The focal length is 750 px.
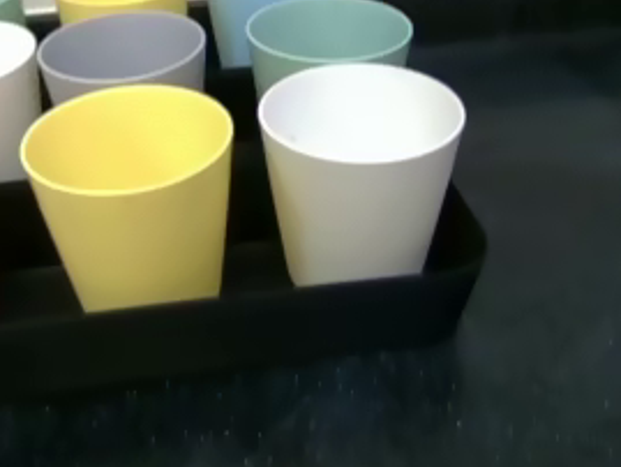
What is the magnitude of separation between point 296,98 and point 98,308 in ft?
0.355

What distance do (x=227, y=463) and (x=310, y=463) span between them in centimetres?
2.8

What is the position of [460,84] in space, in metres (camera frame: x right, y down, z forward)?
(0.095, -0.096, 0.480)

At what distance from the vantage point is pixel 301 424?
27.4 centimetres

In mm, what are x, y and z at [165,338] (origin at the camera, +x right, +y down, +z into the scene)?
(-52, 37, 267)

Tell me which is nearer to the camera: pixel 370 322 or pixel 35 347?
pixel 35 347

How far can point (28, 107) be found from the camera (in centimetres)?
33.3

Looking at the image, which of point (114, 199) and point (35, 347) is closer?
point (114, 199)

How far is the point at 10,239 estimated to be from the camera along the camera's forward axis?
0.323 metres

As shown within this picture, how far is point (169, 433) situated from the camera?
269mm

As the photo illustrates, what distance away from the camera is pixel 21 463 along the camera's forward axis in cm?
25.8

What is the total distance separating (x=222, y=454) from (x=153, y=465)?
0.024m

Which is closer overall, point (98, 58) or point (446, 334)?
point (446, 334)

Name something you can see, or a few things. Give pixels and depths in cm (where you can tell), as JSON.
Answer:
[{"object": "grey cup", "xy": [121, 56], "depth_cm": 35.6}, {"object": "shallow black tray", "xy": [225, 322], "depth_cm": 26.6}, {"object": "white cup", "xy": [358, 172], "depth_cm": 24.8}, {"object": "green cup", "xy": [328, 40], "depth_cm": 36.8}, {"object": "yellow cup", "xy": [130, 190]}]

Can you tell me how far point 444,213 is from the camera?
30.9cm

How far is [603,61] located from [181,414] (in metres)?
0.381

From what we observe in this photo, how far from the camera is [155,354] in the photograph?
27.3 cm

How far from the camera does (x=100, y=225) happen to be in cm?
24.1
